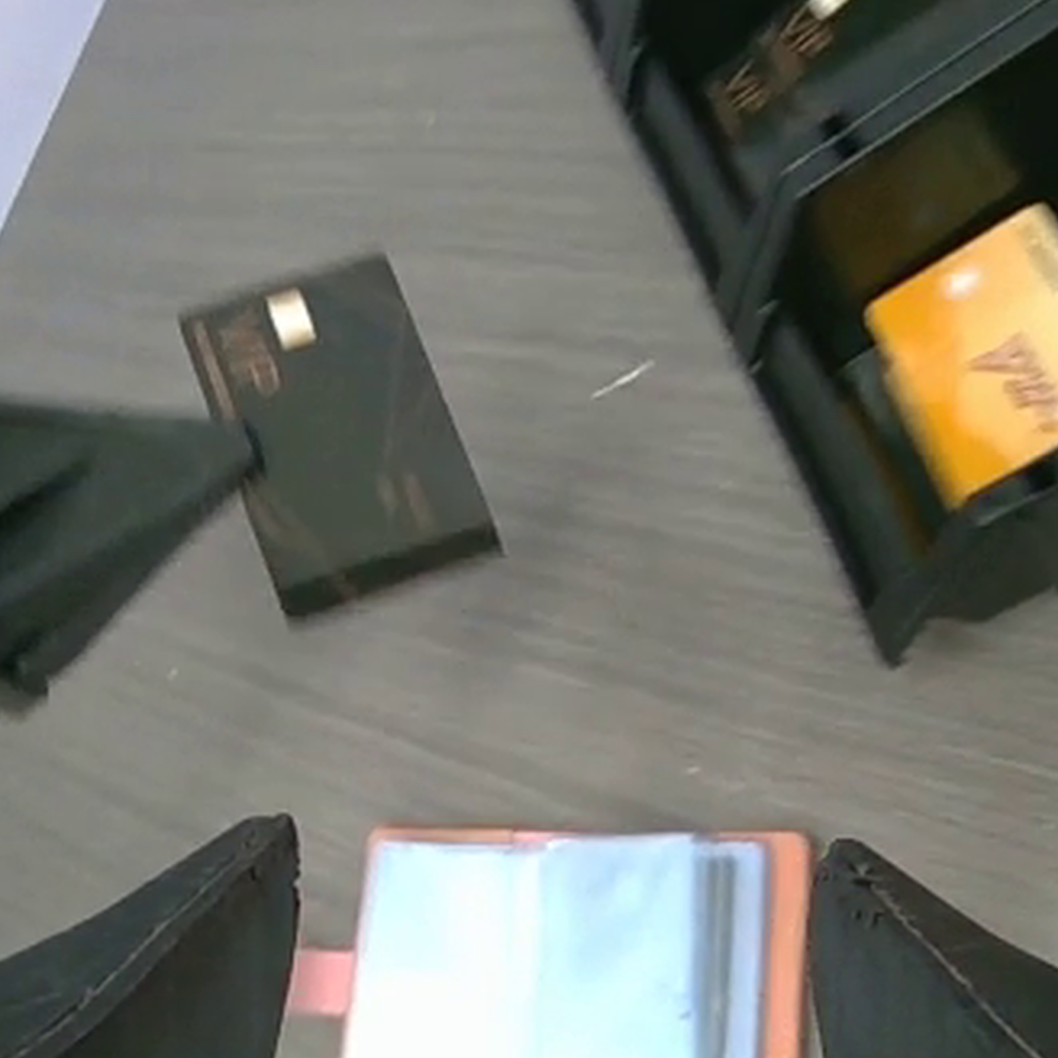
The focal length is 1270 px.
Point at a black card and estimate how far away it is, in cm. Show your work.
Position in the image: (366, 501)
Endpoints: (263, 462), (441, 396)
Apparent size = sqrt((441 - 263)^2 + (462 - 396)^2) = 190 px
Actual size ≈ 4.5 cm
Depth = focal length * actual size / apparent size = 1270 * 4.5 / 190 = 30.1 cm
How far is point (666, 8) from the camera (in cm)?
40.9
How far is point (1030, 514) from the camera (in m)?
0.290
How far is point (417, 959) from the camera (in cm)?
40.8
